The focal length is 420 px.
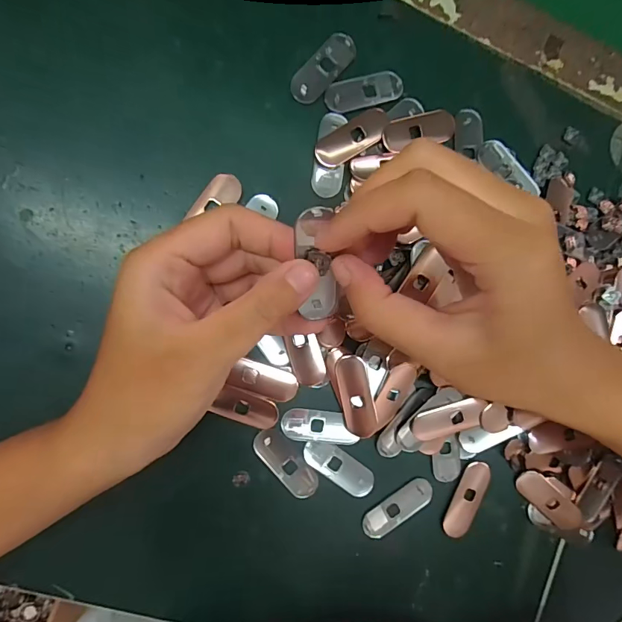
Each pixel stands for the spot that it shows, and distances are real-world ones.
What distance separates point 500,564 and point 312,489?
0.140 meters

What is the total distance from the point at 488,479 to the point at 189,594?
21.1 centimetres

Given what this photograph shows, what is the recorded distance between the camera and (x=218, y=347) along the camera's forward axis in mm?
158

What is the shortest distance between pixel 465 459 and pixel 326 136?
221mm

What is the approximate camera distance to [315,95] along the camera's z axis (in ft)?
0.835

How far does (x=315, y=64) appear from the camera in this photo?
0.255 metres

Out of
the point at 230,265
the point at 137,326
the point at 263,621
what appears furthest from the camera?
the point at 263,621

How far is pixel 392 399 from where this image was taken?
259 millimetres

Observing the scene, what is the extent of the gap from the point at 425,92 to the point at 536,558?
319mm

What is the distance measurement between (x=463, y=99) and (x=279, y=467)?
0.849ft

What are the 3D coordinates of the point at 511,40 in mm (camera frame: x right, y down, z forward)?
(133, -179, 280)

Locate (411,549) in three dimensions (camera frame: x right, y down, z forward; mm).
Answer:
(64, 152, 269)

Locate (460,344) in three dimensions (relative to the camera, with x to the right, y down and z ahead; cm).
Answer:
(5.5, 1.2, 15.7)

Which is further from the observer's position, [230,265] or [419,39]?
[419,39]

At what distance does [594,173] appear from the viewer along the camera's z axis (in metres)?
0.287

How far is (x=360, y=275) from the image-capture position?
0.539ft

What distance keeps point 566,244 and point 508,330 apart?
0.166 metres

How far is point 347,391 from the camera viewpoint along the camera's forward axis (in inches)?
10.17

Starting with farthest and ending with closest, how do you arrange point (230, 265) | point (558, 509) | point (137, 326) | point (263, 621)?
1. point (558, 509)
2. point (263, 621)
3. point (230, 265)
4. point (137, 326)

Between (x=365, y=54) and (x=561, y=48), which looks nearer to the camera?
(x=365, y=54)

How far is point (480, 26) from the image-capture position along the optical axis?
0.907 ft

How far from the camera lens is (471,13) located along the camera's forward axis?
27.6 centimetres

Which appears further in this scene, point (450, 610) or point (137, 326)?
point (450, 610)
